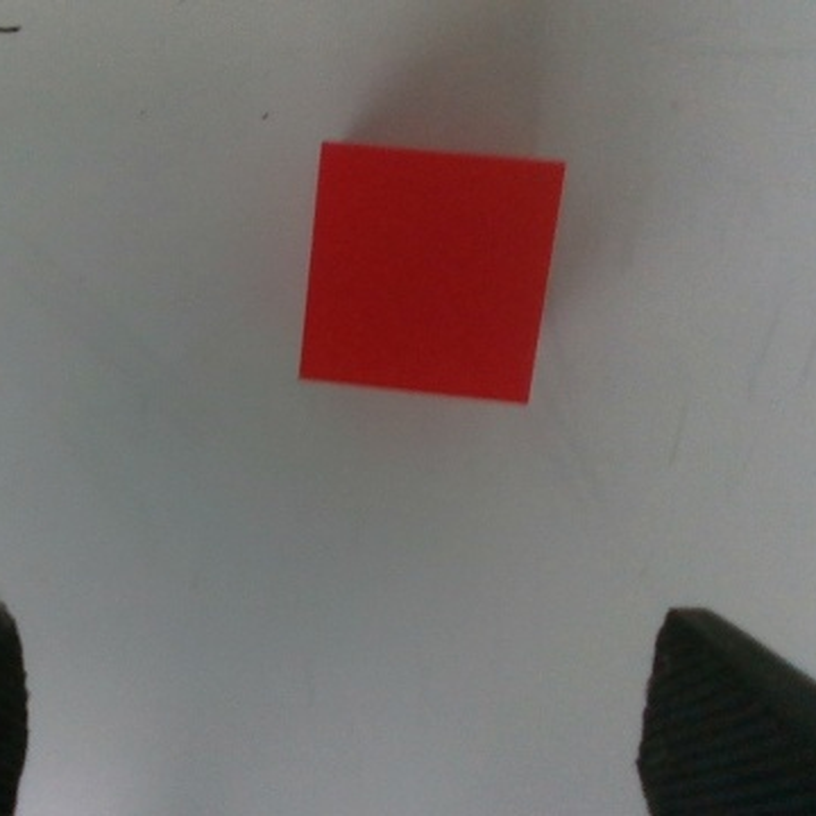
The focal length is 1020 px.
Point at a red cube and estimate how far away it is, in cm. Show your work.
Location: (429, 270)
Endpoints: (420, 390), (443, 150)
Apparent size = √((443 − 420)² + (390 − 150)²) = 241 px
True size ≈ 4.7 cm
Depth = focal length × true size / apparent size = 1020 × 4.7 / 241 = 19.9 cm
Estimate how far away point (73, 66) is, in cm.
25.6
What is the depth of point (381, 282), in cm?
20.5
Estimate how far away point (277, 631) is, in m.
0.284
